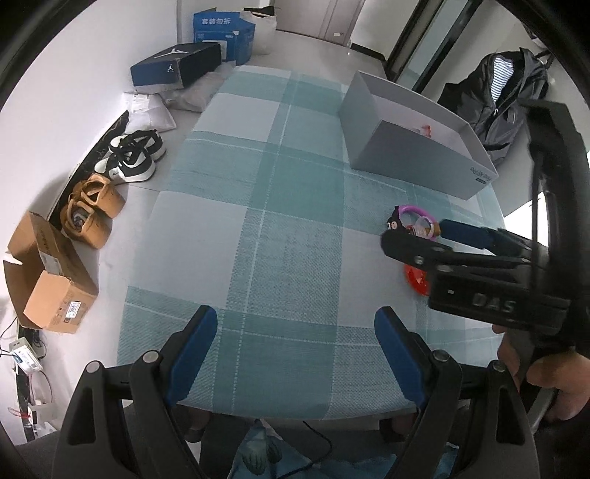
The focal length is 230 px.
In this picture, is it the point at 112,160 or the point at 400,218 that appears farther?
the point at 112,160

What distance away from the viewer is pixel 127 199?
567 millimetres

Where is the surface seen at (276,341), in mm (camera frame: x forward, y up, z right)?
(134, -57, -11)

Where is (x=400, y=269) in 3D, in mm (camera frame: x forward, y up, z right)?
(173, -15, 87)

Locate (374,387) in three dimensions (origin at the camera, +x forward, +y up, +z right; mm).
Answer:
(134, -97, 57)

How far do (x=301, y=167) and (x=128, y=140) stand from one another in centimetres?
74.2

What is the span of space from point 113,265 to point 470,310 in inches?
28.47

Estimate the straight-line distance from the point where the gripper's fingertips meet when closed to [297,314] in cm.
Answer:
1.5

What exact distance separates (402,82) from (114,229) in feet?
5.261

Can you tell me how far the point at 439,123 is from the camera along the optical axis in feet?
0.735

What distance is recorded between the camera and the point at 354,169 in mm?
201

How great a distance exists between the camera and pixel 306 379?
0.423 feet

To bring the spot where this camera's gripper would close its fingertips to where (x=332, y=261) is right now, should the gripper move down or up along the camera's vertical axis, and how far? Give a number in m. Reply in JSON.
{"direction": "up", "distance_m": 0.028}

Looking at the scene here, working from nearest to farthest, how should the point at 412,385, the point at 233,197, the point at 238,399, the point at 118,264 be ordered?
the point at 412,385
the point at 238,399
the point at 233,197
the point at 118,264

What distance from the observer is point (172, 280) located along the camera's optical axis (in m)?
0.132

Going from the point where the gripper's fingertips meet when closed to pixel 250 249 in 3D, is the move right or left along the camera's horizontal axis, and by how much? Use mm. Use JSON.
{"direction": "left", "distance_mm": 29}

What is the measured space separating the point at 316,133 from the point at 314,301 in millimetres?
164

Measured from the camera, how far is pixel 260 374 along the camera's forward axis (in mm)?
124

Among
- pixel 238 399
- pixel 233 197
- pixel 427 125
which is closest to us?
pixel 238 399

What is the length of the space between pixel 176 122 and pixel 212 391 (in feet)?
3.108

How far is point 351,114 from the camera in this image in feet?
0.641

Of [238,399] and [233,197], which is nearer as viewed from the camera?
[238,399]

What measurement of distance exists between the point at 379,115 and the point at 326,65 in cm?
157.6

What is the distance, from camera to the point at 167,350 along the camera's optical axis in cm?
7.1

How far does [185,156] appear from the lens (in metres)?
0.167

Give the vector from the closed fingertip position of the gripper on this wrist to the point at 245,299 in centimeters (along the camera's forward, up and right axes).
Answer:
(0.9, 0.4, -3.1)

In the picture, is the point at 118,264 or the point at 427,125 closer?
the point at 427,125
